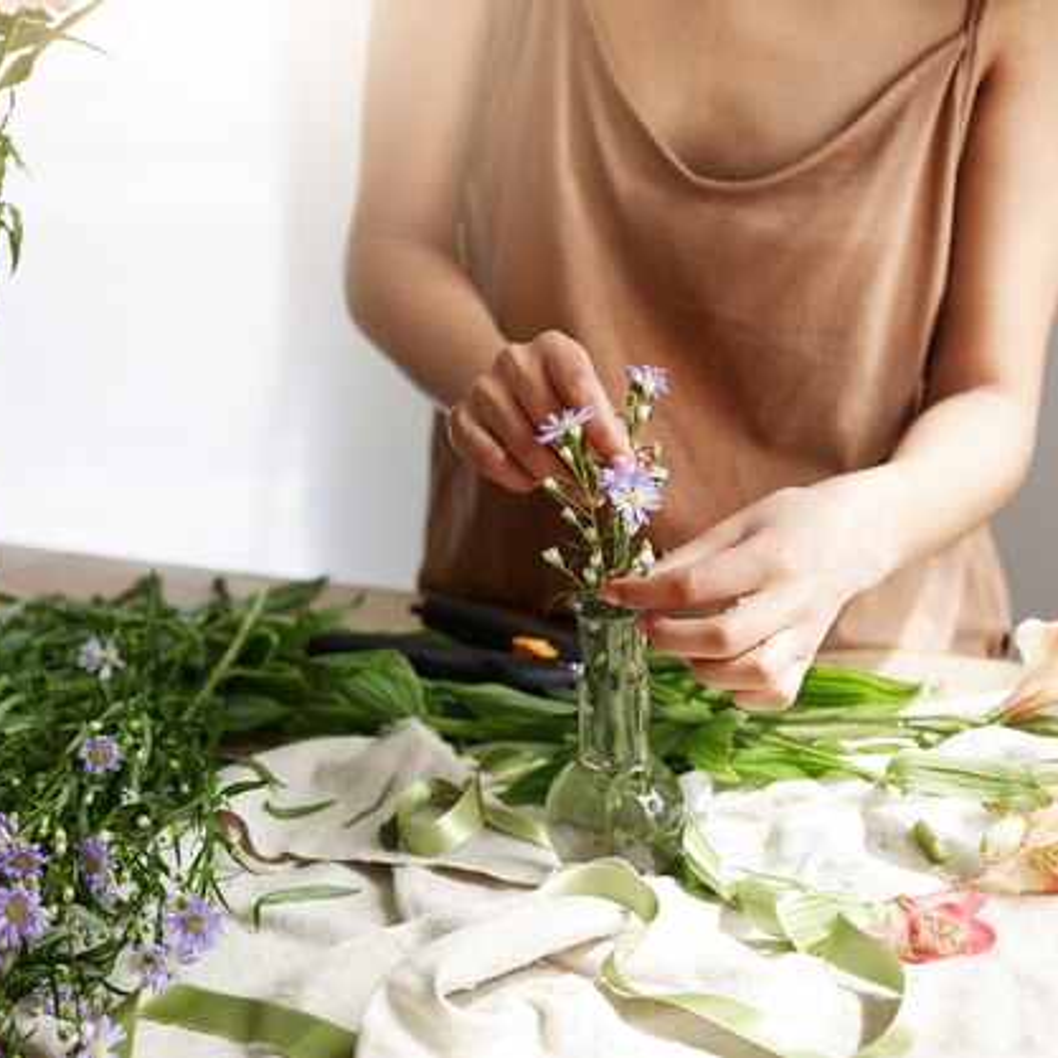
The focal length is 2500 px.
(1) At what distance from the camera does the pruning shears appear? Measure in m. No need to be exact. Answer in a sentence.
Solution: The camera depth at the pruning shears is 1.5 m.
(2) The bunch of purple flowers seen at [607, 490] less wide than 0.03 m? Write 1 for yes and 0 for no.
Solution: 0
